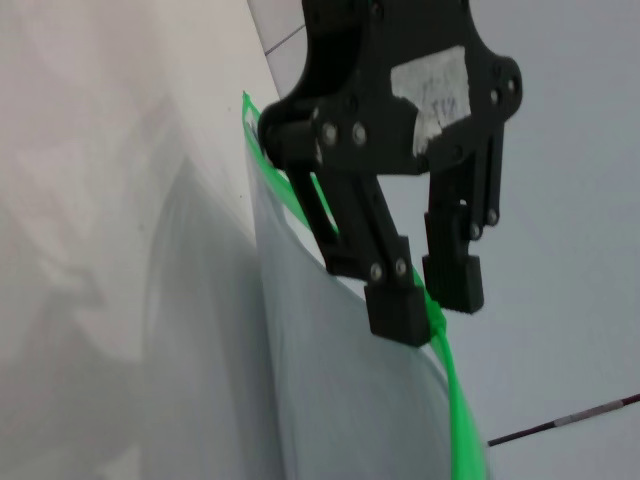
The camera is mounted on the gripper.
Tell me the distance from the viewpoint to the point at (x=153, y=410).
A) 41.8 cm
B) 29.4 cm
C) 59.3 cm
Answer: B) 29.4 cm
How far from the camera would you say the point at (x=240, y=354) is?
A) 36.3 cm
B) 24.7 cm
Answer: A) 36.3 cm
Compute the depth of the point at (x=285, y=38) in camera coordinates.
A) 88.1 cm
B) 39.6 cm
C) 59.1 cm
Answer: C) 59.1 cm
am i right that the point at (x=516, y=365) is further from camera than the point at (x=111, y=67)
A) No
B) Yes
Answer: B) Yes
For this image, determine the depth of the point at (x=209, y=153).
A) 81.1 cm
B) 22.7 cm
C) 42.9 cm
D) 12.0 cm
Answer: C) 42.9 cm
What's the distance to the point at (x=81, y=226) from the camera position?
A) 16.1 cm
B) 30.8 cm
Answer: B) 30.8 cm
